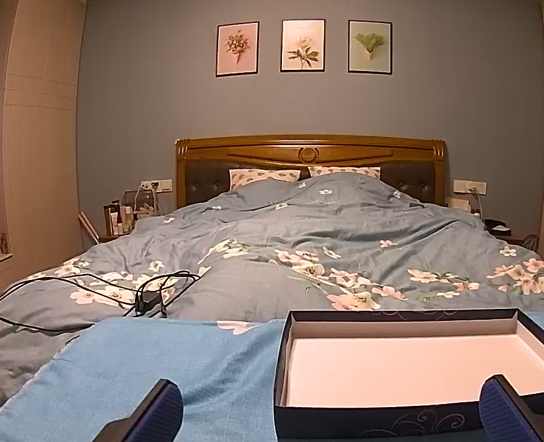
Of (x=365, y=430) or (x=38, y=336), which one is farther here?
(x=38, y=336)

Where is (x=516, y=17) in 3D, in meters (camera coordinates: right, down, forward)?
(1.735, -1.660, 2.059)

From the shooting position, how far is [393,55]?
227.3 centimetres

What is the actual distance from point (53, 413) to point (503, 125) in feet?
9.288

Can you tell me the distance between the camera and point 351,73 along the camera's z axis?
7.664ft

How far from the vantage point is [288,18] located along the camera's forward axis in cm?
232.5

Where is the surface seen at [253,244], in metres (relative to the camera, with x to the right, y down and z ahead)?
(-0.052, 0.065, 1.035)

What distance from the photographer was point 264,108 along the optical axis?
96.57 inches

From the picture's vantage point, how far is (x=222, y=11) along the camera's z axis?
2372mm

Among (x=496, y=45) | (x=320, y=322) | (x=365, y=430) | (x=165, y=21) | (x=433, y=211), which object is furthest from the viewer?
(x=165, y=21)

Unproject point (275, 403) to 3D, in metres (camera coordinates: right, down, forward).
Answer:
(0.000, 0.134, 0.251)

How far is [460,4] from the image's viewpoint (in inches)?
83.59

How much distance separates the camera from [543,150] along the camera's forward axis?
2202 millimetres

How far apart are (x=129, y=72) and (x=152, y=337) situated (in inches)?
104.26

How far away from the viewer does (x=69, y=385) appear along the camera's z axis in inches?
12.10

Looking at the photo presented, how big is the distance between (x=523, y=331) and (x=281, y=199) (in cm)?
173.2

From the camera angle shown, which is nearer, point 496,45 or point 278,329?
point 278,329

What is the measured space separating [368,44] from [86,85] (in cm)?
214.8

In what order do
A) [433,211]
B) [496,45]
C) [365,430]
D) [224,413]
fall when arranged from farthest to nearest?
1. [496,45]
2. [433,211]
3. [224,413]
4. [365,430]

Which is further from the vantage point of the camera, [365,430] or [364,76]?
[364,76]

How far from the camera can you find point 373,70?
7.585 ft

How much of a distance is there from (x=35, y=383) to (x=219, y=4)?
8.867 feet

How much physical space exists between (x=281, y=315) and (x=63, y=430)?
0.426m
